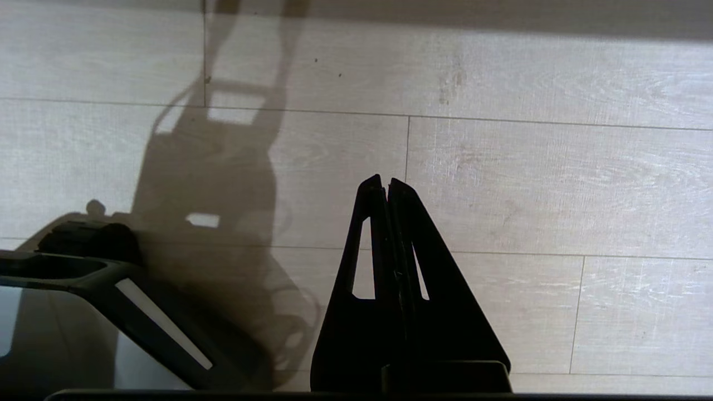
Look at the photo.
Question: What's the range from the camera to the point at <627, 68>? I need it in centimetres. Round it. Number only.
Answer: 51

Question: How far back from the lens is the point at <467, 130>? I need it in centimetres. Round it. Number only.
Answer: 52

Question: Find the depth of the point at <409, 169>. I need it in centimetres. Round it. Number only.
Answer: 52

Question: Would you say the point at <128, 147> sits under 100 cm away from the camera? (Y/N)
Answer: Y.

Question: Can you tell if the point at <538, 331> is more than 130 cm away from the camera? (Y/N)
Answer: N.

